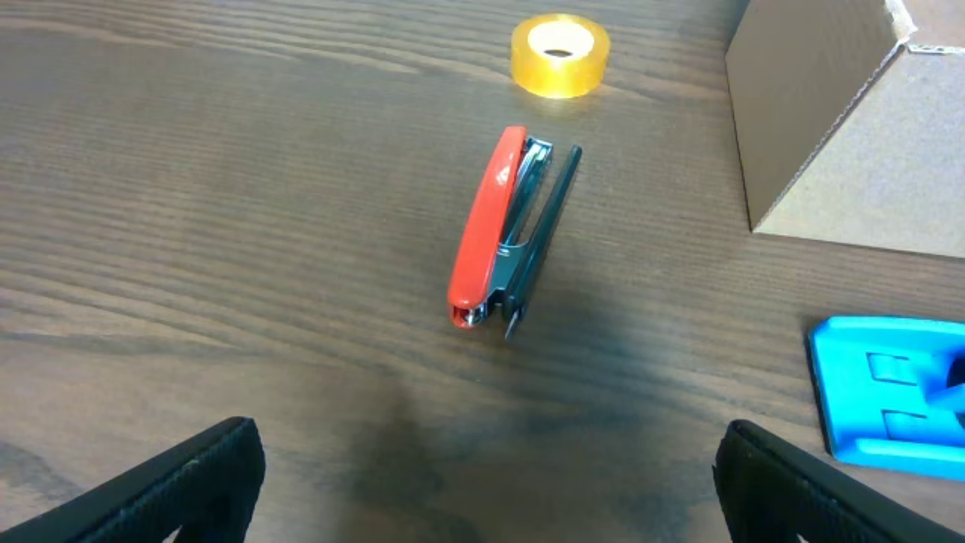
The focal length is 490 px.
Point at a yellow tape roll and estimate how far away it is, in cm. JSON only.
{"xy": [561, 42], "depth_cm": 28.2}
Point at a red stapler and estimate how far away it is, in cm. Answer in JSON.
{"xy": [498, 261], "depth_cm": 19.8}
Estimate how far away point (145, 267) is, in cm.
21.7
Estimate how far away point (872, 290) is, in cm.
21.3
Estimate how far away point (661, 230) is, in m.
0.229
